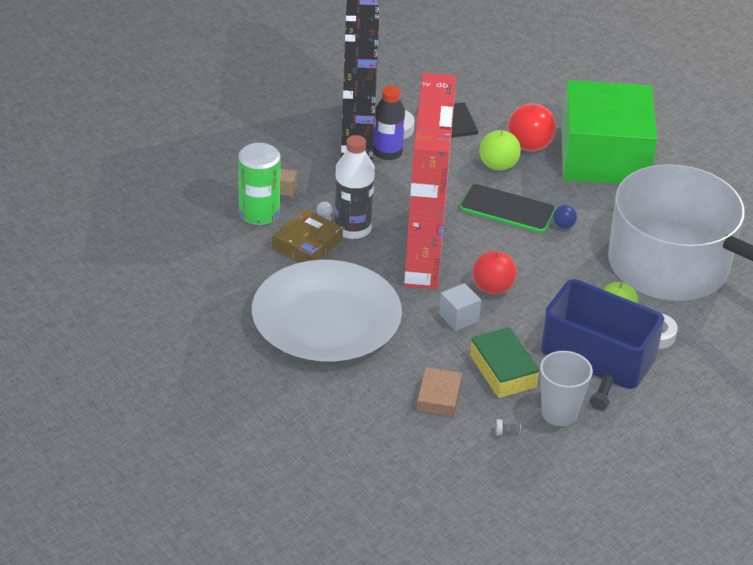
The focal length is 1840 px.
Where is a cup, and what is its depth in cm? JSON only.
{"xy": [563, 386], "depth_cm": 258.1}
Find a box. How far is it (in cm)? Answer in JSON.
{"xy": [360, 71], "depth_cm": 292.0}
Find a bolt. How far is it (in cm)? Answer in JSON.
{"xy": [602, 394], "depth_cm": 266.5}
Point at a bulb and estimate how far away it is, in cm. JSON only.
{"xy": [325, 210], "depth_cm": 295.7}
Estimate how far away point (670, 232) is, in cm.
297.8
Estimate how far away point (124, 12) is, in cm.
339.5
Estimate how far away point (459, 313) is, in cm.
276.7
